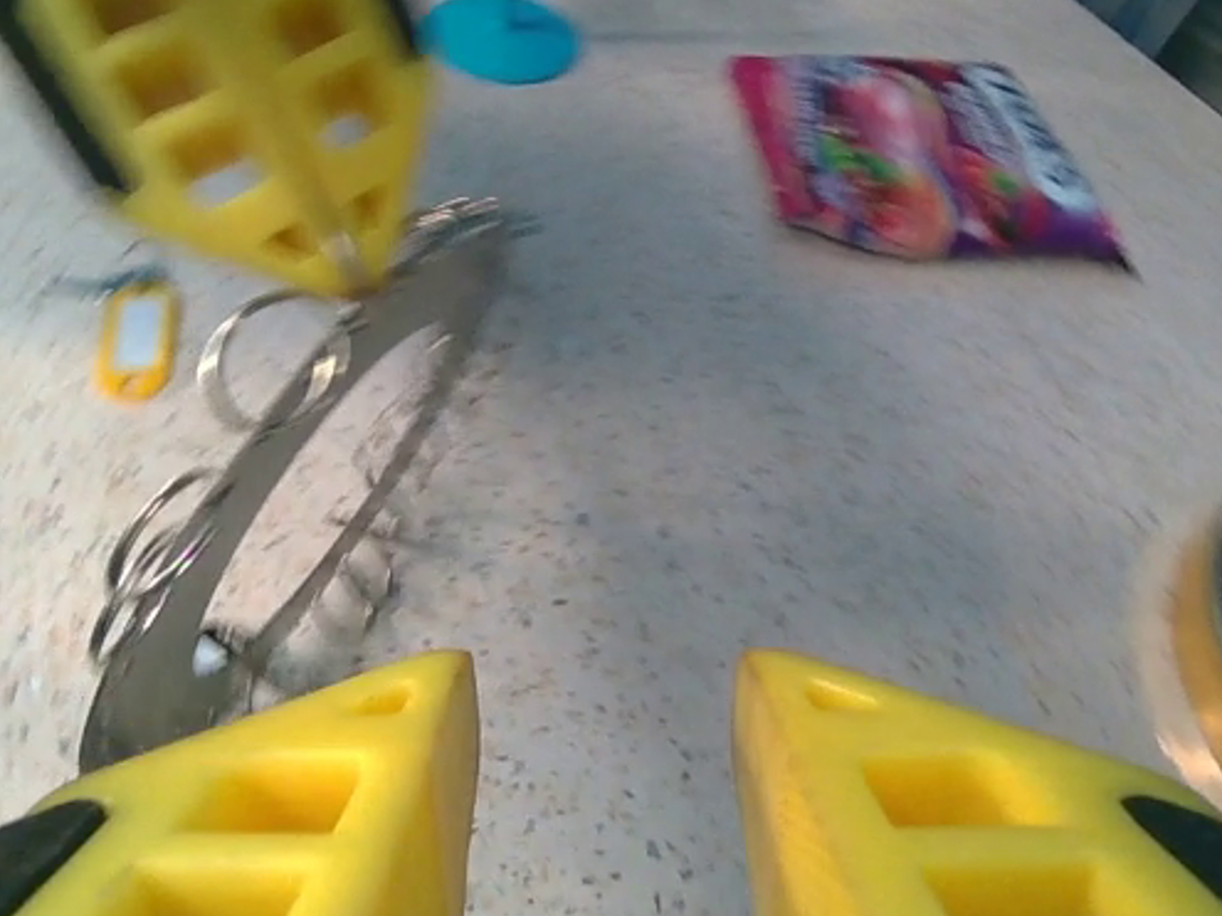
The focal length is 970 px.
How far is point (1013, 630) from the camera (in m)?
0.306
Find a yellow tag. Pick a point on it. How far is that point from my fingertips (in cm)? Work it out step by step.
Where the fingertips would meet: at (605, 699), depth ≈ 9.3 cm
Yellow tag: at (134, 361), depth ≈ 31.6 cm
Ahead = object depth - fingertip depth = 31.6 - 9.3 = 22.3 cm
Right of the fingertips ≈ -15.1 cm
Down from the fingertips ≈ -2.8 cm
Total distance = √(ahead² + right² + down²) = √(22.3² + (-15.1)² + (-2.8)²) = 27.1 cm
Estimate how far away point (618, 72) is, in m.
0.464
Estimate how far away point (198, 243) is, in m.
0.130
